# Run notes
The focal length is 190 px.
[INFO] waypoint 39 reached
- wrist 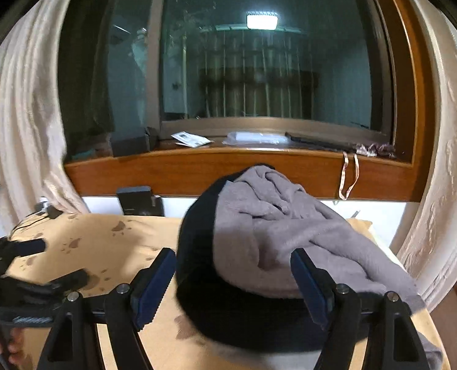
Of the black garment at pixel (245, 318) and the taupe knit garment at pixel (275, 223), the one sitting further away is the taupe knit garment.
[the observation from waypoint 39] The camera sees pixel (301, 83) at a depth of 44.6 cm.
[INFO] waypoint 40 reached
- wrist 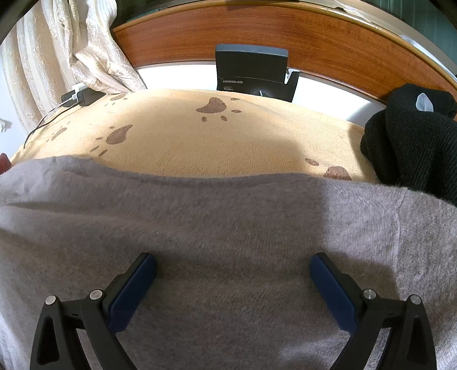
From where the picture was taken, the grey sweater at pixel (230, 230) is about 12.0 cm away.
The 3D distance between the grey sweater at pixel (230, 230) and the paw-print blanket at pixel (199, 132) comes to 12.5 cm.
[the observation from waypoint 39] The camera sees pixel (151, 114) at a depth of 47.8 cm.
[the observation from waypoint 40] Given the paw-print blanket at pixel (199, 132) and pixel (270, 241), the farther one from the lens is the paw-print blanket at pixel (199, 132).
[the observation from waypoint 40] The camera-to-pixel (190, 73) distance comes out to 29.4 cm.
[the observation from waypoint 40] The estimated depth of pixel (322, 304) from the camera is 8.4 cm.
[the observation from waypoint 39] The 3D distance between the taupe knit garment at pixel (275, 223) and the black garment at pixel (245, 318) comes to 10.3 cm.
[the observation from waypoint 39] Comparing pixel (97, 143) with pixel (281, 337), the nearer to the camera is pixel (281, 337).
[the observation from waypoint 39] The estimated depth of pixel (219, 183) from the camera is 37.9 cm.
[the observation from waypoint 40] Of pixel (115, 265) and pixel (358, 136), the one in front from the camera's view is pixel (115, 265).
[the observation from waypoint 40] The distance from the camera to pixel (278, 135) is 19.6 cm.
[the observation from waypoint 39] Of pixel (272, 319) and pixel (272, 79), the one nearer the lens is pixel (272, 319).
